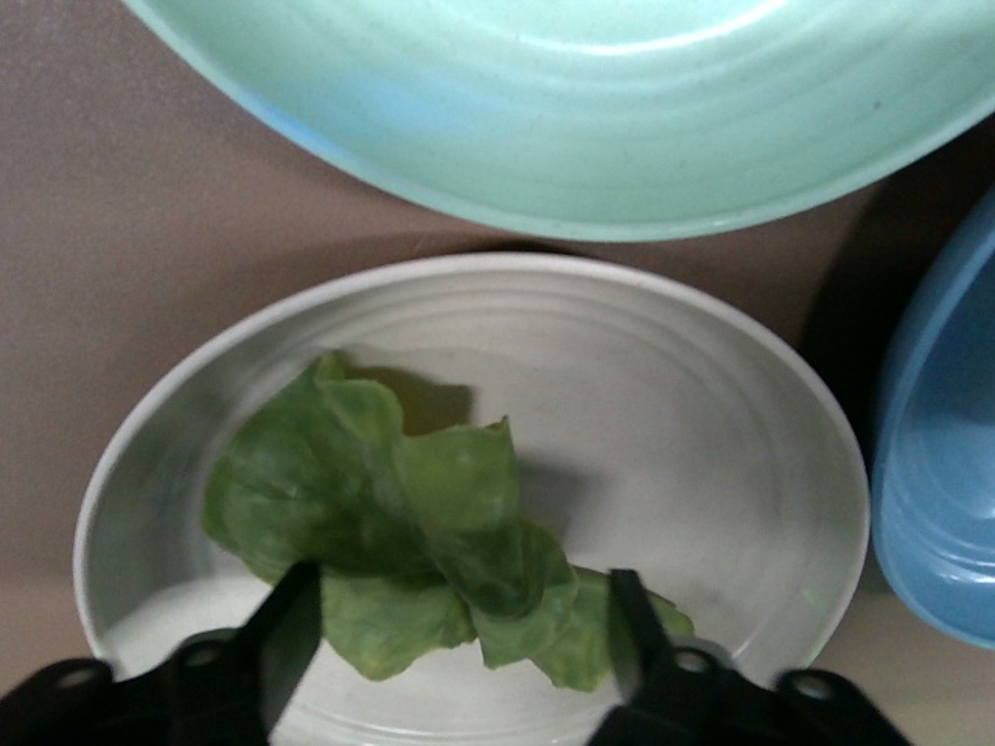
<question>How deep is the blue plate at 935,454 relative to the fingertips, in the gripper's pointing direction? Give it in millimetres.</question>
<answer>8 millimetres</answer>
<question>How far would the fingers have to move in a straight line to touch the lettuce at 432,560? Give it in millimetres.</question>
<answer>29 millimetres</answer>
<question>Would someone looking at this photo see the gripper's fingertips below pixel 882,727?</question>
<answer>no</answer>
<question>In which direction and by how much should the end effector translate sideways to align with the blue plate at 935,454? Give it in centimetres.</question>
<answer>right 13.2 centimetres</answer>
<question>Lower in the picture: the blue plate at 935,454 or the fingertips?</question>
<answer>the fingertips</answer>
